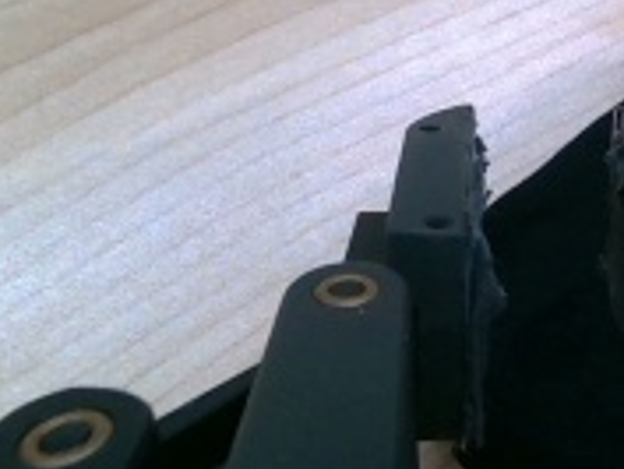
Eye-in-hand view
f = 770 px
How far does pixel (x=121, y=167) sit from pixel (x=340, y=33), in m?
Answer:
0.050m
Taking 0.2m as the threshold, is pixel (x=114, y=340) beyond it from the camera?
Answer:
no
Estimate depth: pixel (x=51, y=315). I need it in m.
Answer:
0.142m
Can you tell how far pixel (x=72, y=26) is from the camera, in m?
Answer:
0.155m
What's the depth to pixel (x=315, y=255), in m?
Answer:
0.147m
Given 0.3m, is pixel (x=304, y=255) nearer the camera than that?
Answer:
yes
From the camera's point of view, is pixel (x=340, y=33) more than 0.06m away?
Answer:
yes
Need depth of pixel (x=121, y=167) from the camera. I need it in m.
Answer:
0.149m
